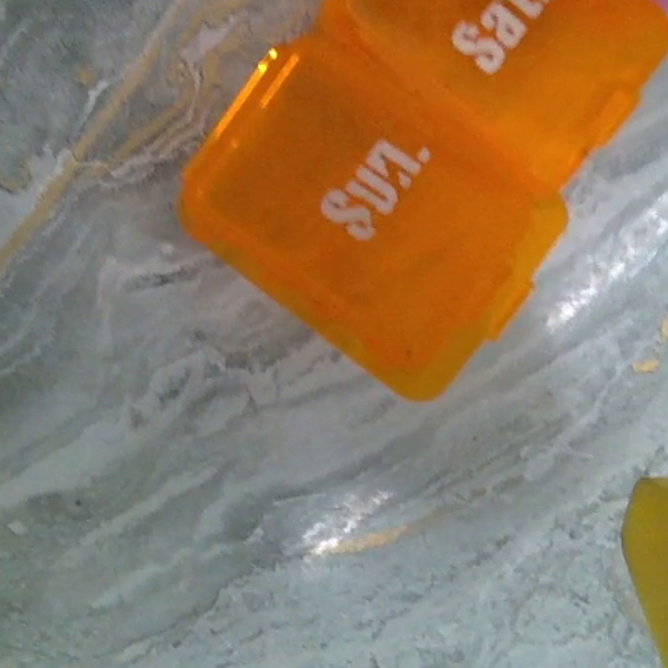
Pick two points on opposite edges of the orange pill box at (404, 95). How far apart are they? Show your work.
Actual span ≈ 4.3 cm
Edges: (313, 28), (565, 212)
Span in the image = √((565 - 313)² + (212 - 28)²) = 312 px
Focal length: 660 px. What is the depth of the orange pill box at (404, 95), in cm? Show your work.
Distance from the camera = focal length · actual span / span in the image = 660 · 4.3 / 312 = 9.1 cm
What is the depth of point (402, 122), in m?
0.085
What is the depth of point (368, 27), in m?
0.083
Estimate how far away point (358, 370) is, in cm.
10.9
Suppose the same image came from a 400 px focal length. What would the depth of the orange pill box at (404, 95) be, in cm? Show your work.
Distance from the camera = focal length · actual span / span in the image = 400 · 4.3 / 312 = 5.5 cm
